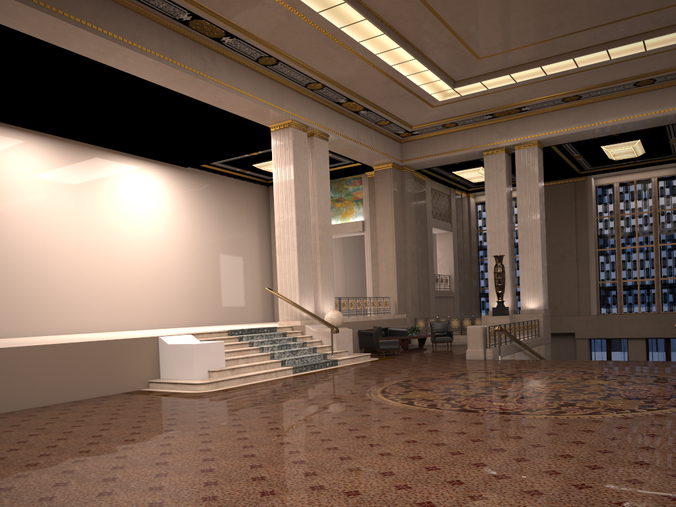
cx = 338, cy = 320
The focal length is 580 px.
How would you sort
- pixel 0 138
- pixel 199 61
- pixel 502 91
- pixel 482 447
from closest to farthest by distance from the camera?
pixel 482 447 → pixel 199 61 → pixel 0 138 → pixel 502 91

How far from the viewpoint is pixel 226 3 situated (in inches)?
441

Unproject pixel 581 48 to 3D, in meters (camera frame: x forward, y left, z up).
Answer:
(14.15, -5.93, 6.61)

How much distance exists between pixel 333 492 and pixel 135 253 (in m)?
15.3

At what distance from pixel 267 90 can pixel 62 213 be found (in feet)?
21.5

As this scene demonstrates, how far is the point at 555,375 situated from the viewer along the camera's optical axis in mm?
10438

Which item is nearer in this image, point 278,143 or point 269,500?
point 269,500

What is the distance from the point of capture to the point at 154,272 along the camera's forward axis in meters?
18.4

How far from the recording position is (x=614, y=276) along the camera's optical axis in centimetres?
2381

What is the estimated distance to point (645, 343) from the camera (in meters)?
22.7

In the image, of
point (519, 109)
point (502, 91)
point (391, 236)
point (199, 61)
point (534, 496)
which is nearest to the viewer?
point (534, 496)

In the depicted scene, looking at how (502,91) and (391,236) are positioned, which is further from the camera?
(391,236)

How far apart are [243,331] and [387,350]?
13.9 ft

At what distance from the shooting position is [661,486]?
13.2ft

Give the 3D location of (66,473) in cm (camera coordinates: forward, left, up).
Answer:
(505, 236, -133)

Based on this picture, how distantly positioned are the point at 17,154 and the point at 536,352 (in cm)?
1515

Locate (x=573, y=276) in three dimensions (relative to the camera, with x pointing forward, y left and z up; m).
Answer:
(24.04, -9.73, 1.79)

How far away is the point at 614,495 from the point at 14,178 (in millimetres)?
15543

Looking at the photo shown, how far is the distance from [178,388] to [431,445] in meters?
6.27

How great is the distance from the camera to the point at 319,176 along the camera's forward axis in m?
16.3

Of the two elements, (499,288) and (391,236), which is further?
(391,236)

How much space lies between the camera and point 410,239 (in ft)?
68.4

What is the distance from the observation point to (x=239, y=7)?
11365 mm
